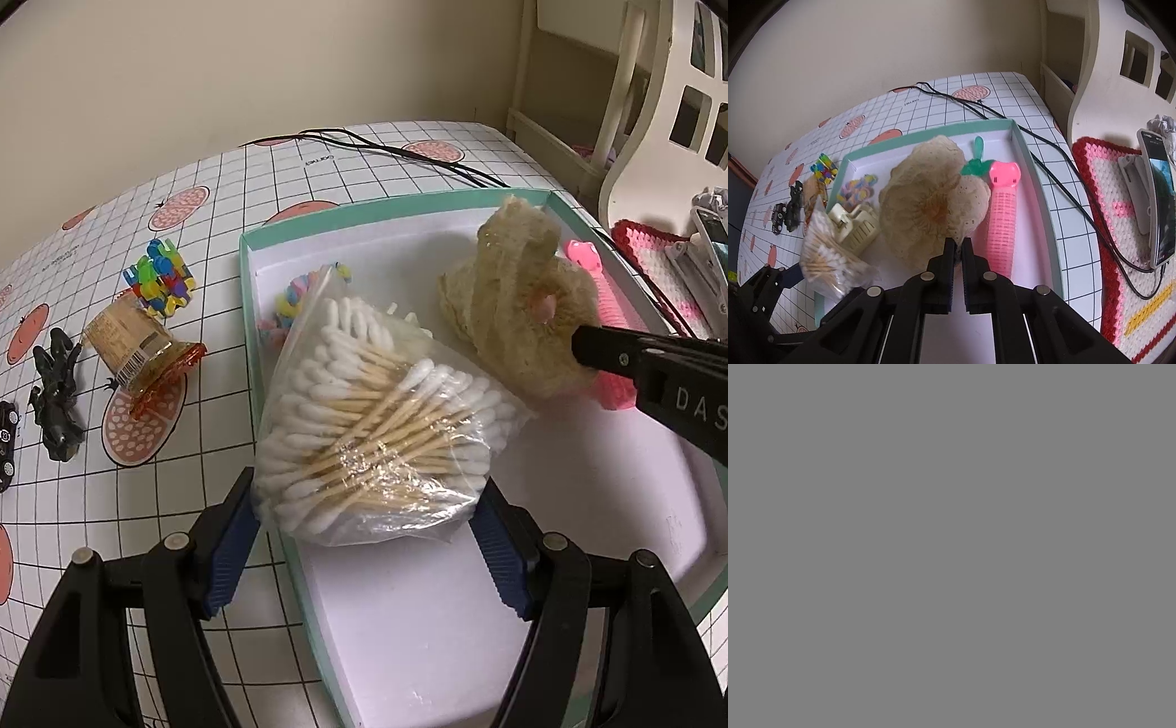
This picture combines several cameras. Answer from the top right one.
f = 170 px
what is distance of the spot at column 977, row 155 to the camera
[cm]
~17.9 cm
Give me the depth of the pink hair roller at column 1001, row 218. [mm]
~126 mm
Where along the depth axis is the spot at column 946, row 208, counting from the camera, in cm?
~12.1 cm
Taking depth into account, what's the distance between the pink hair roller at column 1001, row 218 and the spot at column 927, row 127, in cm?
~17.7 cm
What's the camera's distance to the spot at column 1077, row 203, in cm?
~13.7 cm
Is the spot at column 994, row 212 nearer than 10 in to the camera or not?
Yep
